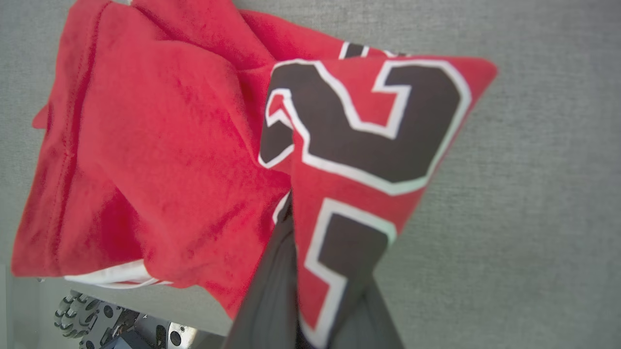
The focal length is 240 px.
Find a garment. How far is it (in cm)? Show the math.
Location: (182, 117)
Endpoints: (219, 301), (281, 19)
Size in the image = √((281 − 219)² + (301 − 19)²) = 289 px
Real size ≈ 16.4 cm
Depth = focal length × real size ÷ size in the image = 240 × 16.4 ÷ 289 = 13.6 cm
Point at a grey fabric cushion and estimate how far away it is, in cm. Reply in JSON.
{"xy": [498, 274], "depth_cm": 12.0}
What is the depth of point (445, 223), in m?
0.122
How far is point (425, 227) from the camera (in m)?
0.124
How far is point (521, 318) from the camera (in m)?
0.120
